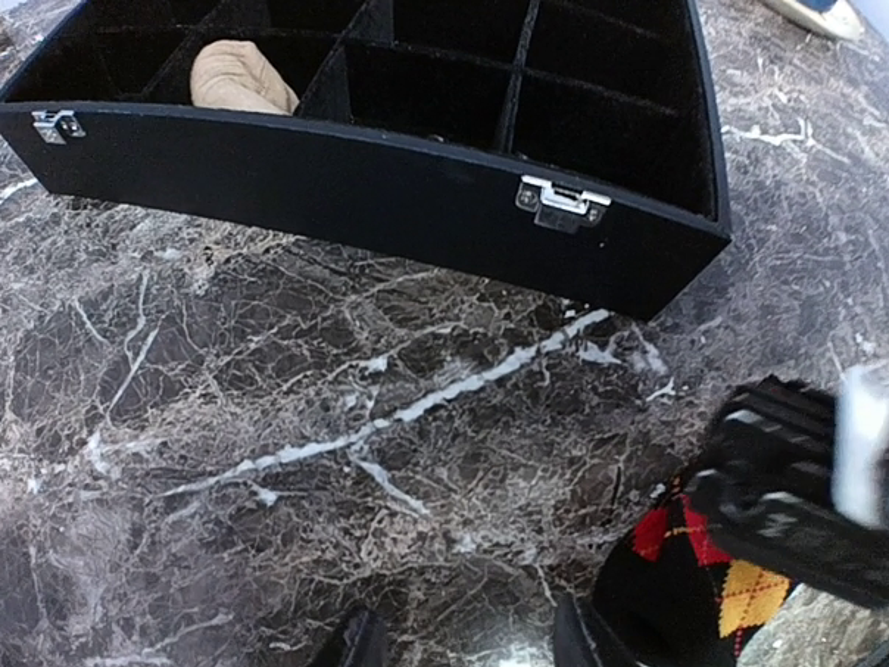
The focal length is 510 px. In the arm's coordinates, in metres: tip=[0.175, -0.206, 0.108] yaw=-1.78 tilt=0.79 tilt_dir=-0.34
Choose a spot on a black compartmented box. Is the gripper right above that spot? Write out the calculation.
Black compartmented box: at (527, 143)
Where the gripper would land: (433, 581)
Gap right in the picture ≈ 0.045 m
Gap up in the picture ≈ 0.205 m
Picture right, in the arm's axes = (cos(yaw), sin(yaw)) = (cos(-1.78), sin(-1.78)) = (-0.208, -0.978)
Picture up, in the arm's axes = (-sin(yaw), cos(yaw)) = (0.978, -0.208)
Move = gap right * picture right + gap up * picture up = 0.045 * (-0.208, -0.978) + 0.205 * (0.978, -0.208) = (0.191, -0.087) m
Target = tip + move = (0.175, -0.206) + (0.191, -0.087) = (0.366, -0.293) m
Distance to move = sqrt(0.191^2 + (-0.087)^2) = 0.210 m
Lined up (within 0.02 m)? 0.210 >= 0.02, so no
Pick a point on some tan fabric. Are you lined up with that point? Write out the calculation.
Tan fabric: at (233, 77)
Where the gripper would land: (433, 581)
Gap right in the picture ≈ -0.106 m
Gap up in the picture ≈ 0.222 m
Picture right, in the arm's axes = (cos(yaw), sin(yaw)) = (cos(-1.78), sin(-1.78)) = (-0.208, -0.978)
Picture up, in the arm's axes = (-sin(yaw), cos(yaw)) = (0.978, -0.208)
Move = gap right * picture right + gap up * picture up = -0.106 * (-0.208, -0.978) + 0.222 * (0.978, -0.208) = (0.239, 0.057) m
Target = tip + move = (0.175, -0.206) + (0.239, 0.057) = (0.414, -0.149) m
Distance to move = sqrt(0.239^2 + 0.057^2) = 0.246 m
Lined up (within 0.02 m)? 0.246 >= 0.02, so no
